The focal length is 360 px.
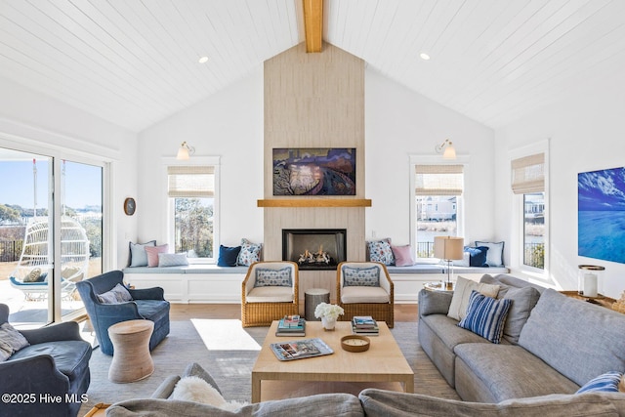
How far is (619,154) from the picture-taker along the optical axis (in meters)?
3.30

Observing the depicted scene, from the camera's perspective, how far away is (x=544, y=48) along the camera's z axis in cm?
346

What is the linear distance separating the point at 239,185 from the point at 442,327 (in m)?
4.06

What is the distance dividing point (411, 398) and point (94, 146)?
507cm

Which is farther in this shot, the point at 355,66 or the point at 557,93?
the point at 355,66

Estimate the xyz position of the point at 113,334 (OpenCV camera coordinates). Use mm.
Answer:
(-1702, 1079, 3092)

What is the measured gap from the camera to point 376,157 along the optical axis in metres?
6.11

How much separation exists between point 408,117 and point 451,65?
154 centimetres

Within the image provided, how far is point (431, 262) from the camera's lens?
6.09 m

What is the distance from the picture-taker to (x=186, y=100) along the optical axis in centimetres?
579

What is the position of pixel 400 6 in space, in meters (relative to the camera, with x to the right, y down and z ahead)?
(0.94, -2.15, 3.84)

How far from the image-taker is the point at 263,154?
6.07m

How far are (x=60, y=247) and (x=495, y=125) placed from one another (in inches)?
252

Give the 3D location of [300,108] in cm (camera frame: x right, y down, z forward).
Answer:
(-19, -154, 560)

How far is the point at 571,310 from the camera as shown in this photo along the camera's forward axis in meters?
2.39

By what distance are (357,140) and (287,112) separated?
1169mm

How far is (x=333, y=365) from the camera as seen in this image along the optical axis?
8.56 feet

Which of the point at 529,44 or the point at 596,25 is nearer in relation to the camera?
the point at 596,25

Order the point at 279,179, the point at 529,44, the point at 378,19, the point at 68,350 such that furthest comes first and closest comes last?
1. the point at 279,179
2. the point at 378,19
3. the point at 529,44
4. the point at 68,350

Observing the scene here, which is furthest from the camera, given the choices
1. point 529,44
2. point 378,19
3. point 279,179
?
point 279,179

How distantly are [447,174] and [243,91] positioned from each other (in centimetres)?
374

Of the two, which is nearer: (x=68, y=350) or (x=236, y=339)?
(x=68, y=350)

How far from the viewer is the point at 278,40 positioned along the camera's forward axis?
518cm
